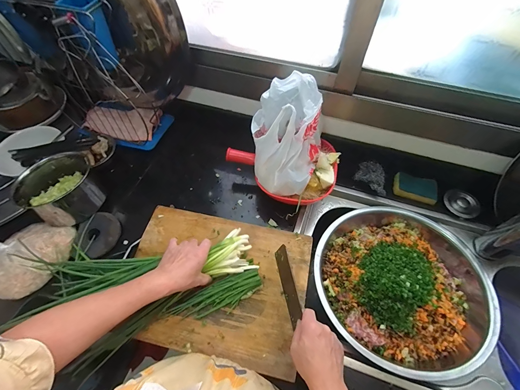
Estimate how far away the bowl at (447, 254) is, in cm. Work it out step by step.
Endpoints: (316, 292), (495, 292)
Real span ~ 41.3 cm
Span in pixels = 495 - 316 = 179 px
Focal length ~ 260 px
Depth = focal length * real span / span in pixels = 260 * 41.3 / 179 = 60.0 cm
